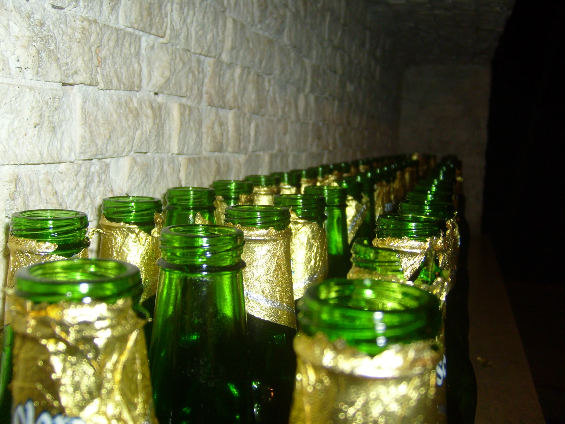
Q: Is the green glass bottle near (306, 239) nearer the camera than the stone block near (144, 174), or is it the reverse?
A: I'd say the green glass bottle.
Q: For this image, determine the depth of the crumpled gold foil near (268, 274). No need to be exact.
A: Roughly 306 millimetres from the viewpoint.
